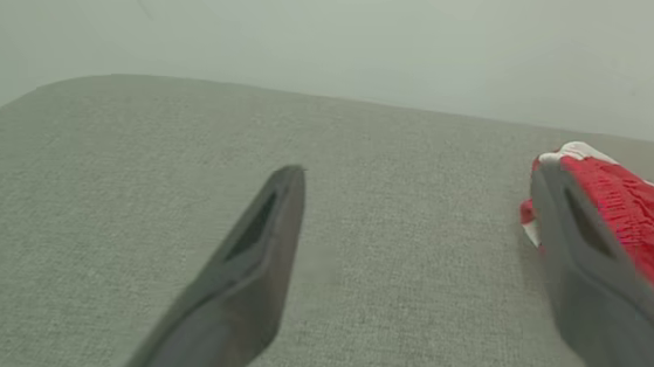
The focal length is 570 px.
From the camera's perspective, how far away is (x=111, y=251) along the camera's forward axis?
0.328 meters

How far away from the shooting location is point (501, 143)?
452mm

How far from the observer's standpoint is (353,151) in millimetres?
427

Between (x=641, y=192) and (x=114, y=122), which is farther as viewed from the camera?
(x=114, y=122)

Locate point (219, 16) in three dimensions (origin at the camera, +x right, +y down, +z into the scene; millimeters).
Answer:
(-123, -196, 675)

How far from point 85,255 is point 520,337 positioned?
23.5 centimetres

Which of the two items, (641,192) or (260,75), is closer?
(641,192)

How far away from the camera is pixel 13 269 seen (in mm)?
319

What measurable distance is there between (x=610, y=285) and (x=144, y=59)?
28.09 inches

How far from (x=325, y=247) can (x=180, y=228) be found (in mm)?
86

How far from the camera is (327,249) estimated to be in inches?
12.86

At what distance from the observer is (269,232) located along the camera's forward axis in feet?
0.298

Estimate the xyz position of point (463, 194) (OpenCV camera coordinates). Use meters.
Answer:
(0.094, 0.007, 0.377)

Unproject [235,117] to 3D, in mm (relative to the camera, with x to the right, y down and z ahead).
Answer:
(-72, -55, 474)

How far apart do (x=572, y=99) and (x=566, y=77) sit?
3.0 centimetres

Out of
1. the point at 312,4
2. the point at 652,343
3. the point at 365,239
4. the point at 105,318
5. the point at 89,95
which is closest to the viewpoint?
the point at 652,343

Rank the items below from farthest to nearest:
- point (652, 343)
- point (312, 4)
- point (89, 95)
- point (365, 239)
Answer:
point (312, 4) > point (89, 95) > point (365, 239) > point (652, 343)

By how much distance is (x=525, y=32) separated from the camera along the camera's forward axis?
2.018 ft

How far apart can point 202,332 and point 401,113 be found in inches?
17.34

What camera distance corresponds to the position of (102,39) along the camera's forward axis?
715 mm

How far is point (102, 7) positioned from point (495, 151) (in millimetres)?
507

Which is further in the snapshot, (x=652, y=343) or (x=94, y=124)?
(x=94, y=124)

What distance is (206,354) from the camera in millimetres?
72
